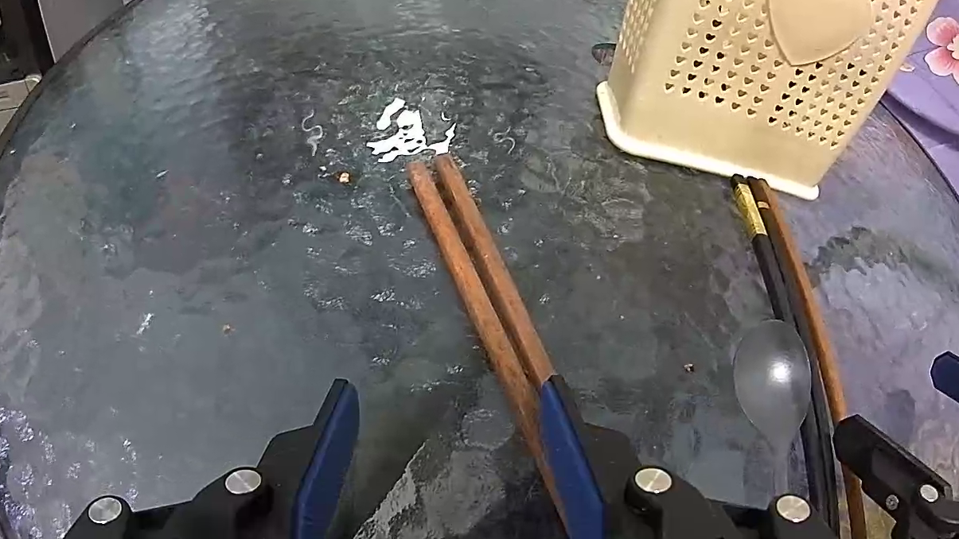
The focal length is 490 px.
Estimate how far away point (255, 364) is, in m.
0.135
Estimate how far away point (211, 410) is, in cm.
12.4
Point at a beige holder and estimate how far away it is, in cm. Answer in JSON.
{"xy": [777, 5], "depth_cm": 14.1}
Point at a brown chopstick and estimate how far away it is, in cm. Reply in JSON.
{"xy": [520, 393], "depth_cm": 13.5}
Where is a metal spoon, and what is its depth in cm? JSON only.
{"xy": [772, 361], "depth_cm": 13.6}
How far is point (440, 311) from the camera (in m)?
0.153
